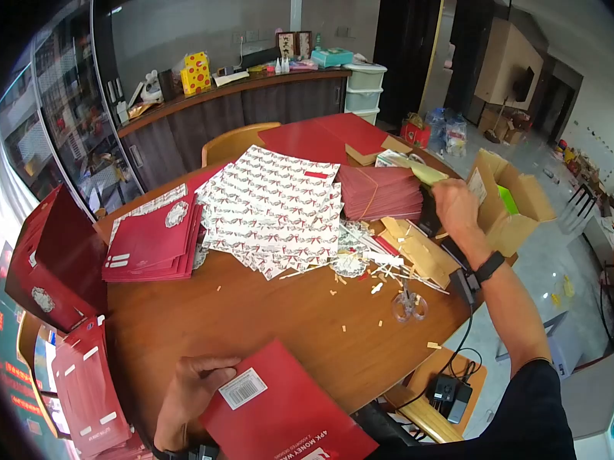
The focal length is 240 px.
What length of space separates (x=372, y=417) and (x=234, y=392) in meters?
0.403

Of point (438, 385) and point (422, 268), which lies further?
point (438, 385)

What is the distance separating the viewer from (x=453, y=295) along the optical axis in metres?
0.381

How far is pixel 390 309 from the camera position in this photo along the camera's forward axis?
0.375 m

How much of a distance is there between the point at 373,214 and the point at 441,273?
0.191 metres

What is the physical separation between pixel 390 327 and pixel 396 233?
0.206 metres

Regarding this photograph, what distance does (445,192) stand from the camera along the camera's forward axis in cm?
37.6

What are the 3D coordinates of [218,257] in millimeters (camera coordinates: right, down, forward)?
(-180, 54, 455)

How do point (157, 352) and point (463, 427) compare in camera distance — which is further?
point (463, 427)

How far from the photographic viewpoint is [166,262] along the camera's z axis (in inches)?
15.31

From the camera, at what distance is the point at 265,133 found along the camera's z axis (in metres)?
1.956

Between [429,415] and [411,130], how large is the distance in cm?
217.6

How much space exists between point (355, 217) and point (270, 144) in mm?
1550

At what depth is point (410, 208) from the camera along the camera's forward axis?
0.489 metres

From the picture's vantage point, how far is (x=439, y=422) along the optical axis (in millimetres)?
322

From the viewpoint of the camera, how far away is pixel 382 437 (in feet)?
1.290

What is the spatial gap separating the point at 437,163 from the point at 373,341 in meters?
0.603

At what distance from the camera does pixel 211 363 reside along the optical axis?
27.2 centimetres

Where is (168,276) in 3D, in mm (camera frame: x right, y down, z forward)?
(-263, 83, 382)

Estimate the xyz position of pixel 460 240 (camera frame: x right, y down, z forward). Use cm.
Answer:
(26.7, 1.6, 34.7)
